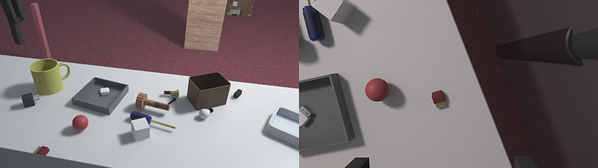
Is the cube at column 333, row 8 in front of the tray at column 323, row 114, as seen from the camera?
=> yes
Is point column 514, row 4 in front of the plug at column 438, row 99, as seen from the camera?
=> no
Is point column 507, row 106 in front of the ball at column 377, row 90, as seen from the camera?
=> no
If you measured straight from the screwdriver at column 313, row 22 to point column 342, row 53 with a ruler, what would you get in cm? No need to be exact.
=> approx 7 cm
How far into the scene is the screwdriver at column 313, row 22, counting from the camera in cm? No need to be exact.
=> About 39 cm from the camera.
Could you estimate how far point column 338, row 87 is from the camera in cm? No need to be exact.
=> Roughly 42 cm.
